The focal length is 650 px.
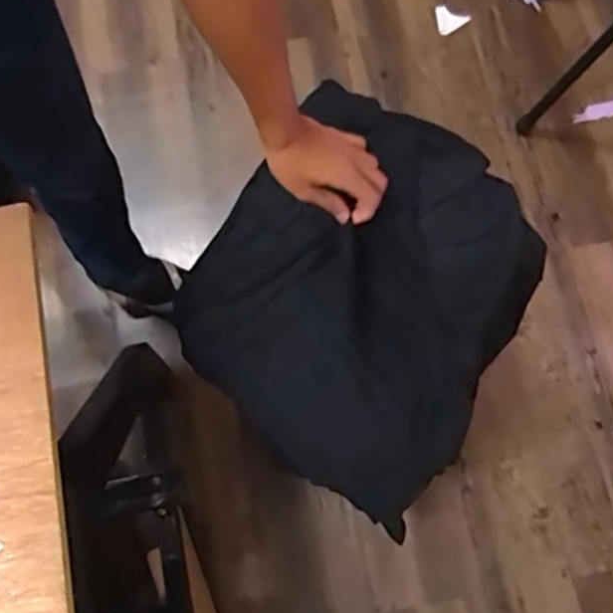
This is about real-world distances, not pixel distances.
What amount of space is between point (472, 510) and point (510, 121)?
849 mm

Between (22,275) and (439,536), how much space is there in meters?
0.95

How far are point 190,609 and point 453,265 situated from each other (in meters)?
0.73

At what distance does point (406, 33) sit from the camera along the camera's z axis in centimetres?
153.5

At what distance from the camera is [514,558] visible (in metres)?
1.21

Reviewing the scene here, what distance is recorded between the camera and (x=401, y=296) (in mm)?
750

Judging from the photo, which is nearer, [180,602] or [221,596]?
[180,602]

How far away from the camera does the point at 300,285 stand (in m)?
0.77

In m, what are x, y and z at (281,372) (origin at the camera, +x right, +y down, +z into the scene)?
(-0.030, 0.077, 0.756)

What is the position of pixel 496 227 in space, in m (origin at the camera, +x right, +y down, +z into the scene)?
(0.226, -0.094, 0.772)

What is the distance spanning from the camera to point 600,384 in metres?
1.30

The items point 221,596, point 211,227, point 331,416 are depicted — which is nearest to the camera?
point 331,416

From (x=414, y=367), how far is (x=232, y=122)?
930 millimetres

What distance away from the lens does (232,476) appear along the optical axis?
1.24 meters

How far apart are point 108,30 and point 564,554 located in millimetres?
1509

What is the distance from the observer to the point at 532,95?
1488 mm

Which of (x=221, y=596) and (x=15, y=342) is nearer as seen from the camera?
(x=15, y=342)

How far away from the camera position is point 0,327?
531 millimetres

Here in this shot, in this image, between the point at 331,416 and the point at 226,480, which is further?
the point at 226,480

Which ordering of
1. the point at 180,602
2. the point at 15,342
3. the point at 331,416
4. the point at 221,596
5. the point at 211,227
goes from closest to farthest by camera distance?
the point at 15,342 < the point at 331,416 < the point at 180,602 < the point at 221,596 < the point at 211,227

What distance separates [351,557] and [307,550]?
0.08 metres

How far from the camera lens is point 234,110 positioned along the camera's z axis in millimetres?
1471

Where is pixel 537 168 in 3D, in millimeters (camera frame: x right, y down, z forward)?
(511, -305, 1432)
